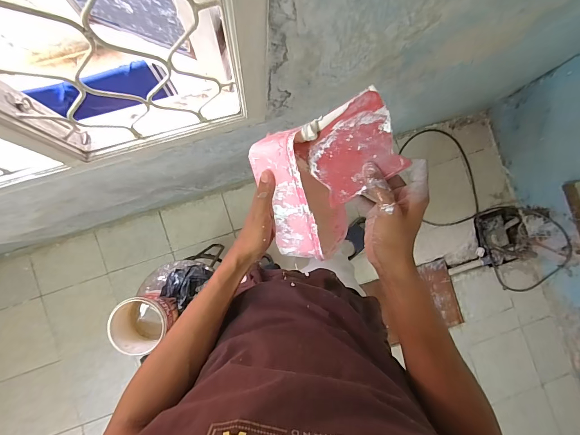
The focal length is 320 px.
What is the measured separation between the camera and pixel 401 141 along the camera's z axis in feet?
5.46

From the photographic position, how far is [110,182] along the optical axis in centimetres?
94.8

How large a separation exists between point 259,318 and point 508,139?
176.7 centimetres

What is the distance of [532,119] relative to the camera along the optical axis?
1.47 m

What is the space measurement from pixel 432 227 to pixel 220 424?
165.9 cm

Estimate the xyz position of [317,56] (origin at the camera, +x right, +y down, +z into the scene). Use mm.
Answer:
(53, -312, 620)

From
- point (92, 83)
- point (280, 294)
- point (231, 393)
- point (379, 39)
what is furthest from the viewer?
point (92, 83)

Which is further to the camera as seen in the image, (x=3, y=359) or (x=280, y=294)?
(x=3, y=359)

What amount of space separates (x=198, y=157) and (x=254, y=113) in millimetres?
293

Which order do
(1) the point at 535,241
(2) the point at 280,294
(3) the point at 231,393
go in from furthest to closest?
(1) the point at 535,241, (2) the point at 280,294, (3) the point at 231,393

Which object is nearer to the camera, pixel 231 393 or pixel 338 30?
pixel 231 393

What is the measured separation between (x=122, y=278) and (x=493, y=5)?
1650 millimetres

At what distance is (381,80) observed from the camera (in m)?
0.84

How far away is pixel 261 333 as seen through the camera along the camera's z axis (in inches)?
15.65

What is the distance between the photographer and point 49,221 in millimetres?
1167

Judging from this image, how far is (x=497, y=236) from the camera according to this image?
168.9 cm

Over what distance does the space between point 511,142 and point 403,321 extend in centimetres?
167.7

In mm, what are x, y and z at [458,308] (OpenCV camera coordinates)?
(874, 474, 1663)

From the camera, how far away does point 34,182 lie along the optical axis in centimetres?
80.7

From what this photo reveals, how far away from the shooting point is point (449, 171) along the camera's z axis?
1.70m

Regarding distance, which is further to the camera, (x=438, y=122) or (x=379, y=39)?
(x=438, y=122)

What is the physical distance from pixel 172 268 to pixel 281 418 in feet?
2.90

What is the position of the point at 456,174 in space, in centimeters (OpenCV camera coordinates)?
(87.9, -22.6, 169.5)
